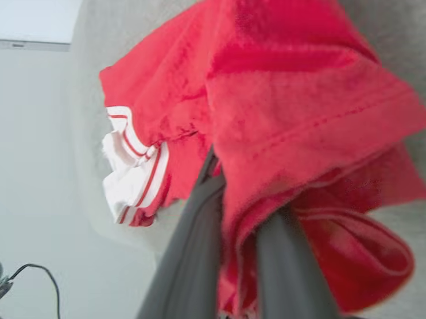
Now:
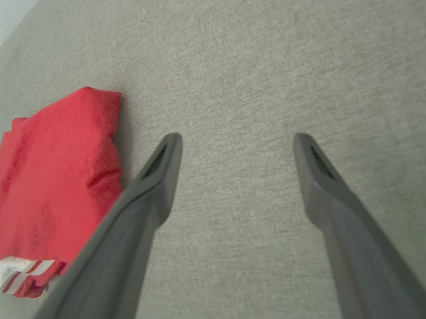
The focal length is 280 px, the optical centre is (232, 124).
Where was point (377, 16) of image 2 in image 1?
out of view
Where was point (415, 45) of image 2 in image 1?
out of view
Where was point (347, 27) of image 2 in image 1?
out of view
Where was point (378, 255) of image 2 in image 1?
on the gripper
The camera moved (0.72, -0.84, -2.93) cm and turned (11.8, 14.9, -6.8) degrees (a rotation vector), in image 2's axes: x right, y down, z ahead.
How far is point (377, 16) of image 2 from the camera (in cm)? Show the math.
Same point in image 1: out of view, so can't triangulate
Estimated depth ≈ 14.2 cm
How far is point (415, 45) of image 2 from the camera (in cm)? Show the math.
Same point in image 1: out of view, so can't triangulate
Estimated depth ≈ 13.2 cm
